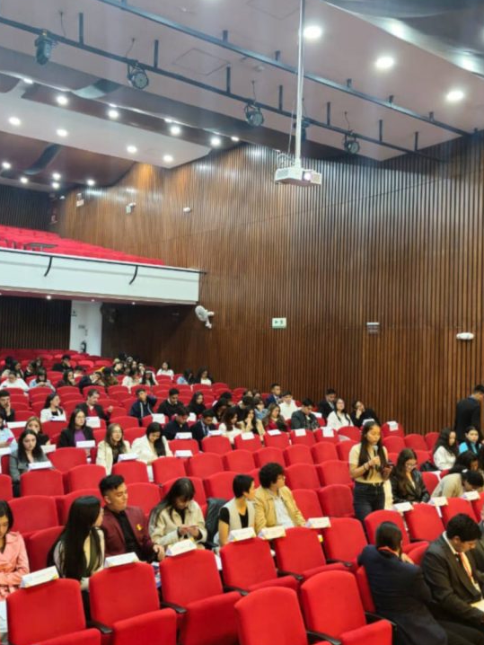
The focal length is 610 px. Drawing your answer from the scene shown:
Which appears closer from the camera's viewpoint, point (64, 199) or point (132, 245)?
point (132, 245)

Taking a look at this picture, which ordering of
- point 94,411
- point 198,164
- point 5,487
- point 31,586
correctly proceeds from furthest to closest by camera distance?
point 198,164
point 94,411
point 5,487
point 31,586

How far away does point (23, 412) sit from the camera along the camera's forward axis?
782 cm

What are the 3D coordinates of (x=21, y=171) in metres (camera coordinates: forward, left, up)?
(18.59, 6.79, 4.65)

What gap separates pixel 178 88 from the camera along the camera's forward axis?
29.0 ft

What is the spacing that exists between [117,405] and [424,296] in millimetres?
5257

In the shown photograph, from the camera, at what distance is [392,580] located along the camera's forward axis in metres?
3.32

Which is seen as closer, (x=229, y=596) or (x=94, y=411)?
(x=229, y=596)

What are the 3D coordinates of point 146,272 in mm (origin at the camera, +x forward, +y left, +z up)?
(14313, 2246, 1175)

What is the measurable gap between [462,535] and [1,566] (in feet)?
8.57

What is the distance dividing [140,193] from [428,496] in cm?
1384

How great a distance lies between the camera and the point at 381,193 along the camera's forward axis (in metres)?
11.0

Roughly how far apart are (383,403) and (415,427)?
2.34ft

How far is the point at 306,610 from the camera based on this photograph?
10.4 feet

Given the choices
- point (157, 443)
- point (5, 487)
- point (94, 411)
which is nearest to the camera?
point (5, 487)

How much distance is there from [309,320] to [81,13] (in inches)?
275

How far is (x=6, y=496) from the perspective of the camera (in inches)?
190

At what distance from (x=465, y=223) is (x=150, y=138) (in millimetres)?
7738

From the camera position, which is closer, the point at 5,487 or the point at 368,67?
the point at 5,487

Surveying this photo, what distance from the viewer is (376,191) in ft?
36.2

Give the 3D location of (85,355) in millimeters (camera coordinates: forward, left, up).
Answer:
(16395, 4228, -887)

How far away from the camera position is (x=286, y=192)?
12780 millimetres

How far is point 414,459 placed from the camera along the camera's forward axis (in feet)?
18.1
